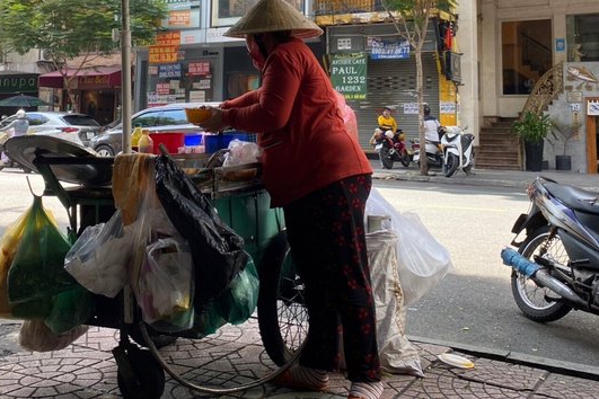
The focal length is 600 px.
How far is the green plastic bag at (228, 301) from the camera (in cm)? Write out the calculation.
Endpoints: (256, 271), (196, 333)
Real size ≈ 35.0 cm
Apparent size = √((256 − 196)² + (333 − 271)²) = 86 px
Depth = focal length × real size ÷ apparent size = 600 × 35.0 ÷ 86 = 244.2 cm
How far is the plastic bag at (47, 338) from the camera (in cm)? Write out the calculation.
Endpoints: (20, 327), (84, 334)
Real size ≈ 27.8 cm
Apparent size = √((84 − 20)² + (334 − 327)²) = 64 px
Depth = focal length × real size ÷ apparent size = 600 × 27.8 ÷ 64 = 260.6 cm
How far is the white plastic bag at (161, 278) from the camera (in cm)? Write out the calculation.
Endpoints: (168, 237), (168, 331)
Real size ≈ 35.0 cm
Apparent size = 331 − 237 = 94 px
Depth = focal length × real size ÷ apparent size = 600 × 35.0 ÷ 94 = 223.4 cm
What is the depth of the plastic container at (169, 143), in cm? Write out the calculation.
Endpoints: (149, 135), (184, 135)
Real size ≈ 21.5 cm
Apparent size = 184 − 149 = 35 px
Depth = focal length × real size ÷ apparent size = 600 × 21.5 ÷ 35 = 368.6 cm
